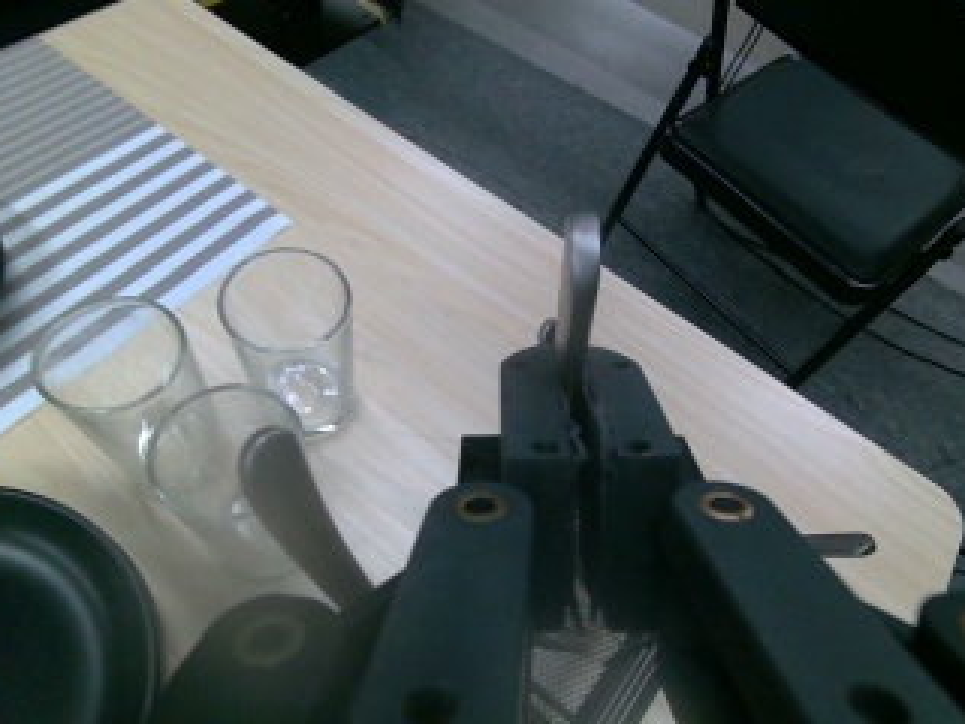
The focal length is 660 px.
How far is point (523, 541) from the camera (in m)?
0.065
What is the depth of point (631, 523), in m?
0.079
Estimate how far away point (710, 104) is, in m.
1.028
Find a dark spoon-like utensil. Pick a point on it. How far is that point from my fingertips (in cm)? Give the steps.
Where the fingertips would meet: pixel (559, 399), depth ≈ 11.2 cm
Dark spoon-like utensil: pixel (294, 502), depth ≈ 17.3 cm
Ahead = object depth - fingertip depth = 17.3 - 11.2 = 6.1 cm
Right of the fingertips ≈ -6.5 cm
Down from the fingertips ≈ 3.1 cm
Straight-line distance = √(ahead² + right² + down²) = √(6.1² + (-6.5)² + 3.1²) = 9.4 cm
